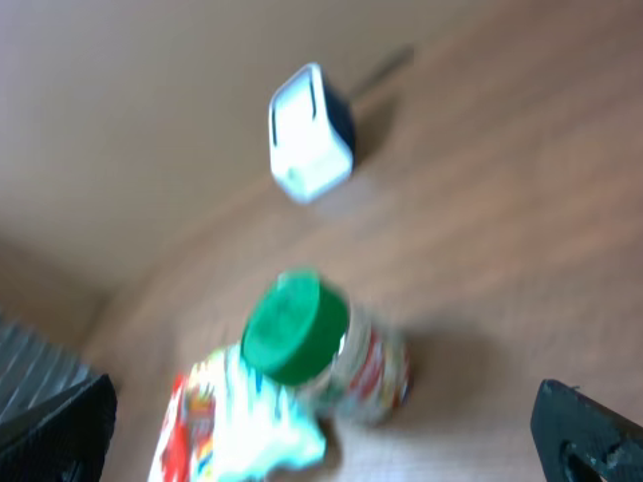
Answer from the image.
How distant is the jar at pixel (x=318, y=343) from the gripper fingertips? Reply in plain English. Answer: The gap between the jaw tips and the jar at pixel (x=318, y=343) is about 12.5 centimetres.
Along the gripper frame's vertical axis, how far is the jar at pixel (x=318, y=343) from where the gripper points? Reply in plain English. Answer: In the gripper's own frame, the vertical correction needed to align with the jar at pixel (x=318, y=343) is 6.7 centimetres down.
